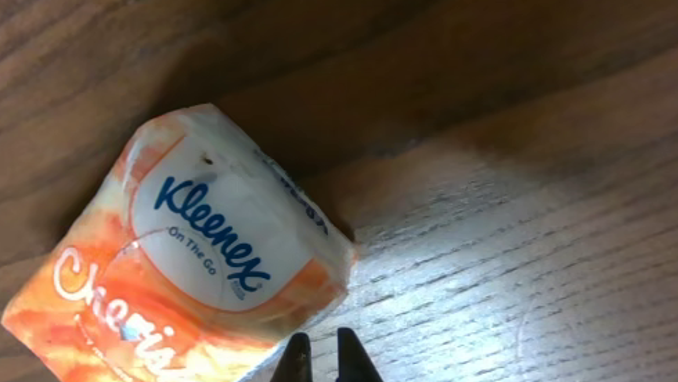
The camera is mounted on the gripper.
Prompt: How far from the camera would you say the spot at pixel (49, 211) is?
Response: 12.2 cm

Prompt: How far from the camera would you say the spot at pixel (302, 288) is?
Response: 9.1 cm

Prompt: How far from the camera would you say the spot at pixel (667, 53) is?
Response: 9.6 cm

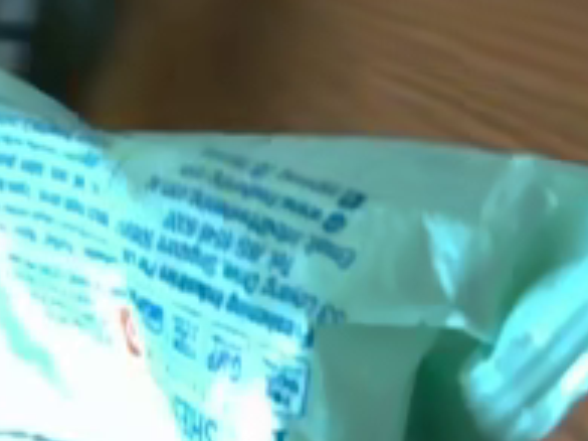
Prompt: How far from the camera would you say the packet at (182, 357) is?
Response: 8.6 cm

Prompt: How far from the camera would you say the spot at pixel (468, 203) is?
Response: 8.6 cm

Prompt: How far from the camera would you say the spot at pixel (357, 288) is?
Response: 7.9 cm

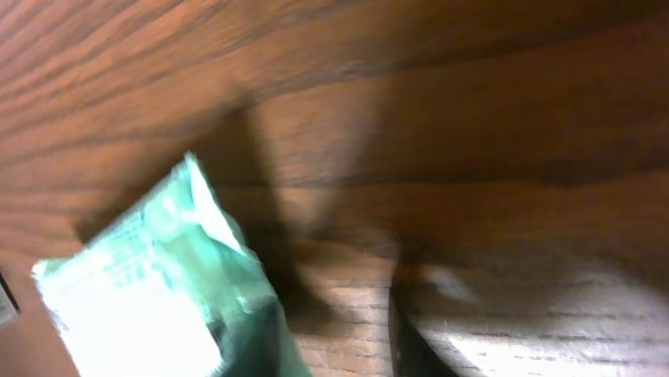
Prompt: How far from the camera would you say the packet at (156, 304) is?
Response: 11.1 cm

Prompt: How far from the camera would you say the spot at pixel (479, 267) is?
Response: 8.4 cm

Prompt: How far from the camera would you say the spot at pixel (282, 141) is?
Response: 9.6 cm

